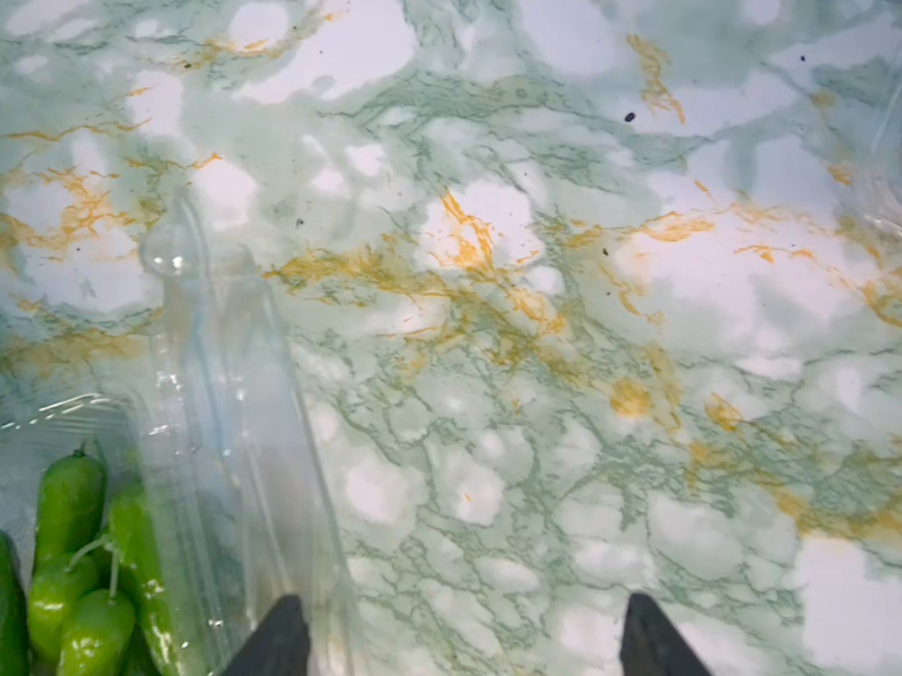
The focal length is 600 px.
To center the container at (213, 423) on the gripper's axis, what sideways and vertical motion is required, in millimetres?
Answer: 97 mm left, then 69 mm down.
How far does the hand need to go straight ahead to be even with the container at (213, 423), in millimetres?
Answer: 135 mm.
